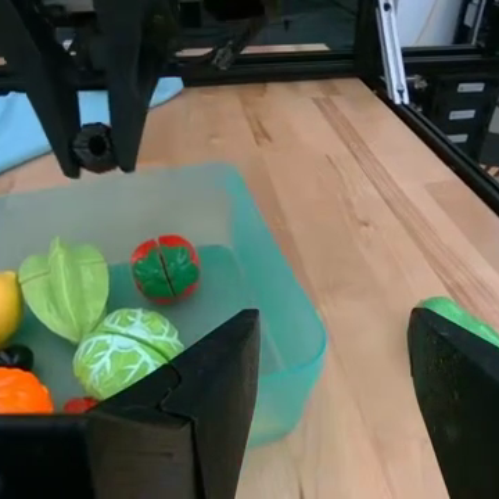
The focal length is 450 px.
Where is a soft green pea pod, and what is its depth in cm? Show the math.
Pixel: (63, 276)
Edge pixels: (36, 316), (100, 253)
Size in the image = √((100 − 36)² + (316 − 253)²) = 90 px
True size ≈ 5.4 cm
Distance = focal length × true size ÷ size in the image = 450 × 5.4 ÷ 90 = 27.0 cm
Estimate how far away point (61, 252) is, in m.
0.27
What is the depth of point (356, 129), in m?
0.53
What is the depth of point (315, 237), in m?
0.36
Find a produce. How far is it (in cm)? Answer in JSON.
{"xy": [133, 344], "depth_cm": 22.3}
